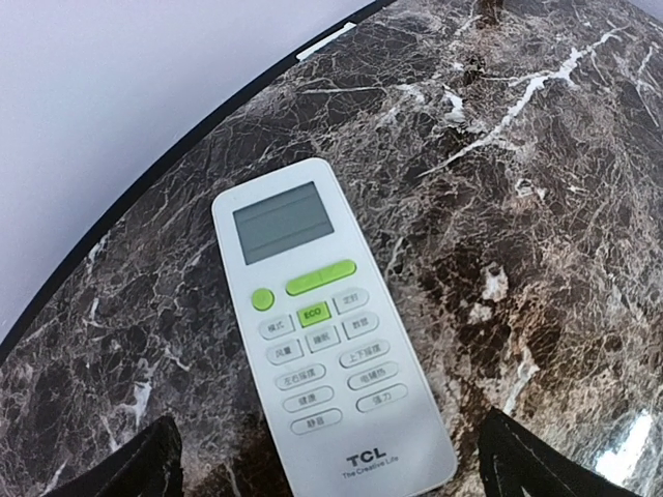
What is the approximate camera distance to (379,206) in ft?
0.514

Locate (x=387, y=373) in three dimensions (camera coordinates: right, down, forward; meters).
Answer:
(0.021, 0.040, 0.110)

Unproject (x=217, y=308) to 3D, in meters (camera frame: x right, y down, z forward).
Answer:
(-0.045, 0.025, 0.146)

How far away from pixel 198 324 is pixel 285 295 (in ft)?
0.149

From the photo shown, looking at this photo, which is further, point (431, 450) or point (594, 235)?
point (594, 235)

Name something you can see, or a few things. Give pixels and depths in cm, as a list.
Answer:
- white remote control (326, 331): 11.8 cm

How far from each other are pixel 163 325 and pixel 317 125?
0.416 feet

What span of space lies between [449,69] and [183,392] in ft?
0.746

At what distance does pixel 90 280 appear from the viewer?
16.0cm

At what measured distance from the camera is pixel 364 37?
216 mm

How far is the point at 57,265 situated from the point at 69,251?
0.048 feet

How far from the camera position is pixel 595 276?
12.9cm

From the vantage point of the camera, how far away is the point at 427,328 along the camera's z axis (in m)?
0.132

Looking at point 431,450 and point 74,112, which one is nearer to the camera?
point 431,450

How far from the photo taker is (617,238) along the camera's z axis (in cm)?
13.4

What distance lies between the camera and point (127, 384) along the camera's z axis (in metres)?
0.135

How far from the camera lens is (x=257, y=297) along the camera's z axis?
0.127 m

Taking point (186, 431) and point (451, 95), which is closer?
point (186, 431)
